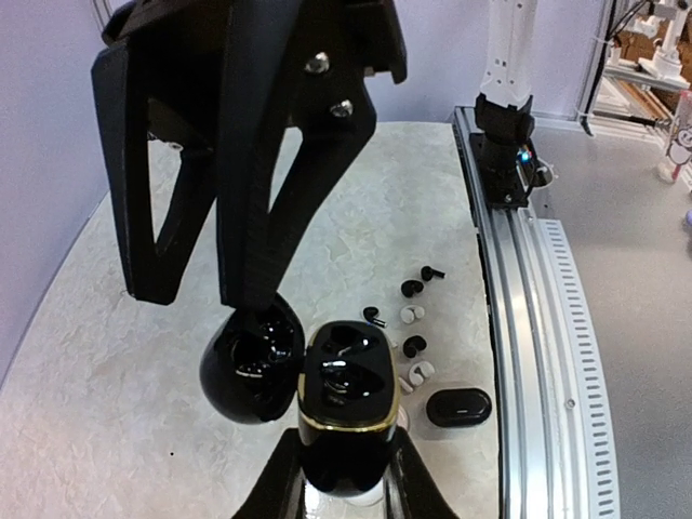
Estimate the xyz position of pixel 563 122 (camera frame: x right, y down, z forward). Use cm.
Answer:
(47.7, -28.4, 66.3)

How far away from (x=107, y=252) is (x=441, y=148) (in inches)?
24.26

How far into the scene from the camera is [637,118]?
0.683m

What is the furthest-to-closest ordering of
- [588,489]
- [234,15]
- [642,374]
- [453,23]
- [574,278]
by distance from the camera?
[453,23]
[574,278]
[642,374]
[588,489]
[234,15]

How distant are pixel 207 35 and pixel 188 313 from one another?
42.4cm

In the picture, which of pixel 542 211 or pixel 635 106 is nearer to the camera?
pixel 542 211

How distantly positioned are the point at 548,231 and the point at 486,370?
0.243 meters

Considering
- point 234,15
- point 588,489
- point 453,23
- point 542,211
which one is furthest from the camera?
point 453,23

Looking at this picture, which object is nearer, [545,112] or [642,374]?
[642,374]

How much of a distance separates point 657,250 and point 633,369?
23.0 cm

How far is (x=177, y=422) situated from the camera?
1.179 feet

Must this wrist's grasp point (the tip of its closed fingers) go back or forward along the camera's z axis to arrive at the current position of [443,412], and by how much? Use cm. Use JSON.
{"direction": "forward", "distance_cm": 23.4}

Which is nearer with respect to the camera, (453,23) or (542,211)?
(542,211)

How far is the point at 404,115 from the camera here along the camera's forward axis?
74.1 cm

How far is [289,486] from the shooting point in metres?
0.068

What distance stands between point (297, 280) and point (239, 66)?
41.0cm

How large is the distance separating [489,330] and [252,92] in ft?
1.341

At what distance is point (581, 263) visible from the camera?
0.440 m

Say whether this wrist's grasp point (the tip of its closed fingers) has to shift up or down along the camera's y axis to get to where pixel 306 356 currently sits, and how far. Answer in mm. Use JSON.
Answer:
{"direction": "up", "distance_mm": 28}

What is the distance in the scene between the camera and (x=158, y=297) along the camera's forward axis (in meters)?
0.100

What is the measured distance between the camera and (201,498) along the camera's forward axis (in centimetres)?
30.3

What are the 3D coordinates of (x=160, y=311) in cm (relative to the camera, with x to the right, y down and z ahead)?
(-24.9, 7.9, 45.8)

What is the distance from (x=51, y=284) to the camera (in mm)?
526

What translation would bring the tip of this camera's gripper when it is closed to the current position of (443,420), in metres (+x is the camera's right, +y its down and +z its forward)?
(0.098, 0.108, 0.232)

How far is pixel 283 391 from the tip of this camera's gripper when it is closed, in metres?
0.025

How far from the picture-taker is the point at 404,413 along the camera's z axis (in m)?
0.348

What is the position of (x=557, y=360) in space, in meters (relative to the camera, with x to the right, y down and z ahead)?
(0.244, 0.121, 0.360)
